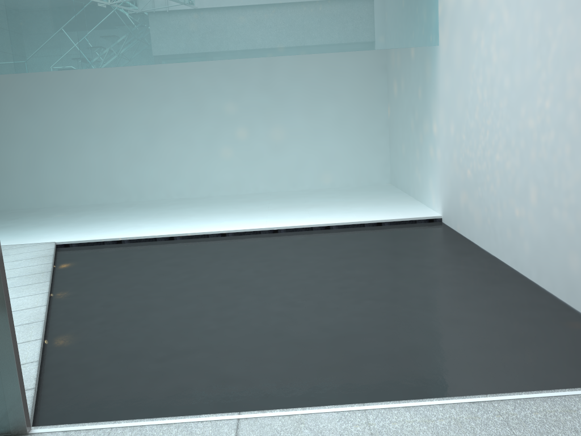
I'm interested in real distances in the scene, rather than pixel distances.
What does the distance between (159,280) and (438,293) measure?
191 centimetres

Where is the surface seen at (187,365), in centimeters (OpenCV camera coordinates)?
(-47, 76, 231)

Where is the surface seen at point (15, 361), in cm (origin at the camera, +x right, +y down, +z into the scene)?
(-94, 55, 171)

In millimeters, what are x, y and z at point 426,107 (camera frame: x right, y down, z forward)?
(1375, -940, 5089)

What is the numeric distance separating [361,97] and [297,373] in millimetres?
5265

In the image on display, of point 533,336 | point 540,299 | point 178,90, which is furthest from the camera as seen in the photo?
point 178,90

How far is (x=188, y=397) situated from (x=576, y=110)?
89.4 inches

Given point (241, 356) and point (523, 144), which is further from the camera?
point (523, 144)

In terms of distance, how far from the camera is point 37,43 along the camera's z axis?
4493 millimetres

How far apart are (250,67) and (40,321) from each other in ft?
15.6

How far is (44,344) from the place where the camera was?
263cm

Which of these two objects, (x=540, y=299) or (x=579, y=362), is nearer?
(x=579, y=362)

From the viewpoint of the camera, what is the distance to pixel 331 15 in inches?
177

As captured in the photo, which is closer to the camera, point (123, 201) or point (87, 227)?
point (87, 227)

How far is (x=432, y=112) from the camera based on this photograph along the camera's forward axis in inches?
193

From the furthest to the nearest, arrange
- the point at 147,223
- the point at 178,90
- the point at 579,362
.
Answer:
the point at 178,90
the point at 147,223
the point at 579,362

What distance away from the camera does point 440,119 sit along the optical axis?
184 inches

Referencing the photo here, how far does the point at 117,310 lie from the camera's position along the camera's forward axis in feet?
10.0

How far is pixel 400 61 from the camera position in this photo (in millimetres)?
6012

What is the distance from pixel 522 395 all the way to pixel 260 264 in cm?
229

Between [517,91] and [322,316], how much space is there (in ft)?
6.02

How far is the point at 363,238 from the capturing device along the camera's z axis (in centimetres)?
440

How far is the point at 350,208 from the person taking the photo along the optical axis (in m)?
5.50
